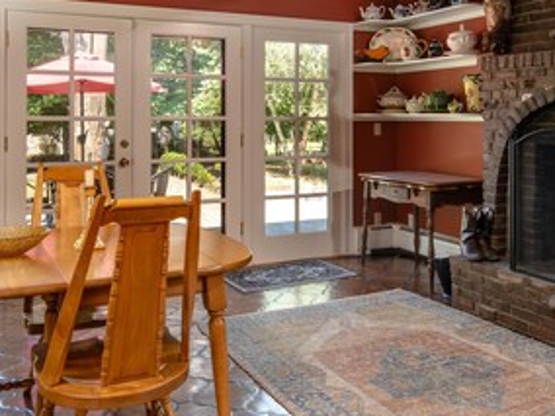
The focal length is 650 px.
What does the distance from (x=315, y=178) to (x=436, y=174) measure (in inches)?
42.9

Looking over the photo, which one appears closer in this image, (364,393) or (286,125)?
(364,393)

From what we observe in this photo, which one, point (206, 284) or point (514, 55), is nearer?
point (206, 284)

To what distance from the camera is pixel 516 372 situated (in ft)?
10.1

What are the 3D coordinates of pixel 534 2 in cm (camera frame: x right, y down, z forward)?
(156, -125, 397)

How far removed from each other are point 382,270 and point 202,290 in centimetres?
329

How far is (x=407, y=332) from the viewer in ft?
12.0

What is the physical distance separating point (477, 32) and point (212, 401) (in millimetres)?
3487

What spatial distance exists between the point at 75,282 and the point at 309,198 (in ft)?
13.3

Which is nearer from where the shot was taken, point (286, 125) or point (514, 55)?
point (514, 55)

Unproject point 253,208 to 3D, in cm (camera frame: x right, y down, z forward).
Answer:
(-21, 0, 550)

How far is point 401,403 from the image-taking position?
2.74 m

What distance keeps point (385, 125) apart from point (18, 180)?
10.7 ft

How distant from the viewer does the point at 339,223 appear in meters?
5.91

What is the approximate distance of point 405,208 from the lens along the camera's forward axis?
19.7 feet

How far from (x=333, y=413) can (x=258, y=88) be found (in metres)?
3.36

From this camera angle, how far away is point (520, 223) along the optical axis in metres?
3.84

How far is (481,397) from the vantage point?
9.16 feet

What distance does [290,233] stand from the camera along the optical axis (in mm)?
5693

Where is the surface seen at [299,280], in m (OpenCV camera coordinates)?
(0.17, 0.55, 4.96)

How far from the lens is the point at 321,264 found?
5497 mm

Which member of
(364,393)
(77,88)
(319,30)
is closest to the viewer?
(364,393)

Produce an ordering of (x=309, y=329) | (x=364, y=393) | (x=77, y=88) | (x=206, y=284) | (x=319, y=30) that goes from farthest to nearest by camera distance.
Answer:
(x=319, y=30) → (x=77, y=88) → (x=309, y=329) → (x=364, y=393) → (x=206, y=284)
